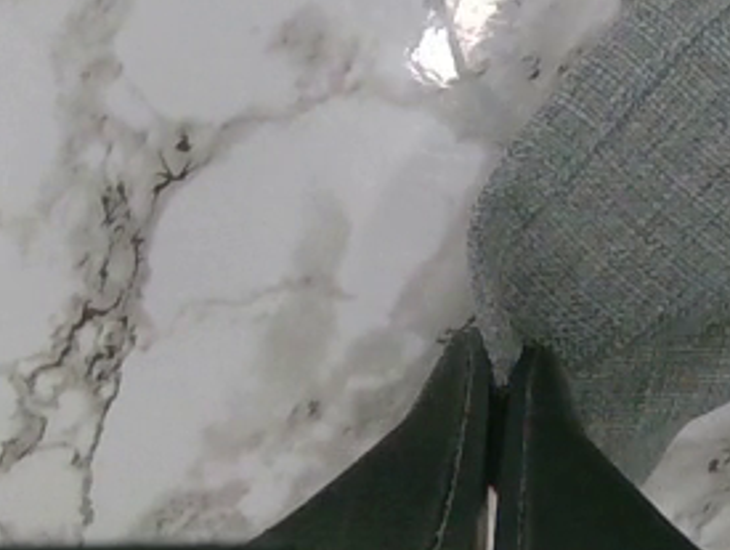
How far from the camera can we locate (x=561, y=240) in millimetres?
149

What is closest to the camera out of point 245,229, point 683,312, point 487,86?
point 683,312

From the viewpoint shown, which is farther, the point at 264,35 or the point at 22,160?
the point at 22,160

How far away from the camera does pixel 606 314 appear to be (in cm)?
14.7

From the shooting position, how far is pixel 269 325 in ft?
0.732

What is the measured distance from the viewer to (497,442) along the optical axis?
10.6 centimetres

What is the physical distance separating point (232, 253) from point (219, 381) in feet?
0.099

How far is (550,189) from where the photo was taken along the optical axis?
6.01 inches

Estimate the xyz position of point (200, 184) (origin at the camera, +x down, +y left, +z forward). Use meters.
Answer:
(-0.018, 0.032, 0.216)

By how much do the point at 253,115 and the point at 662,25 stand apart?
86mm

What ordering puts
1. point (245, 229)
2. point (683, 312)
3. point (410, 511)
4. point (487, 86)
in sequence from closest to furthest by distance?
point (410, 511) → point (683, 312) → point (487, 86) → point (245, 229)

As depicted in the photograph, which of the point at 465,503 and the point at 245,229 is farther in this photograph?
the point at 245,229

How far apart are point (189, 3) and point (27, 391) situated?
0.100 meters

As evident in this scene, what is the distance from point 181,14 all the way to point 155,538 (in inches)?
4.81

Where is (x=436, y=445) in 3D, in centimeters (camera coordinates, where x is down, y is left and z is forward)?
(1.7, -0.7, 10.3)

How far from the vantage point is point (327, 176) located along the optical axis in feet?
0.676

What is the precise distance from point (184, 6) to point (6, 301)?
8.1cm

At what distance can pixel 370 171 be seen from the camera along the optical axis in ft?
0.665

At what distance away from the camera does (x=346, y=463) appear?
23.0 cm

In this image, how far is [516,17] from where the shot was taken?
0.598ft

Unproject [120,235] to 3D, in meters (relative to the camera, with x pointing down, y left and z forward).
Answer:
(-0.008, 0.049, 0.226)

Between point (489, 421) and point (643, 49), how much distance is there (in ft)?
0.231

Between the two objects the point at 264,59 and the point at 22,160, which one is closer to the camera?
the point at 264,59
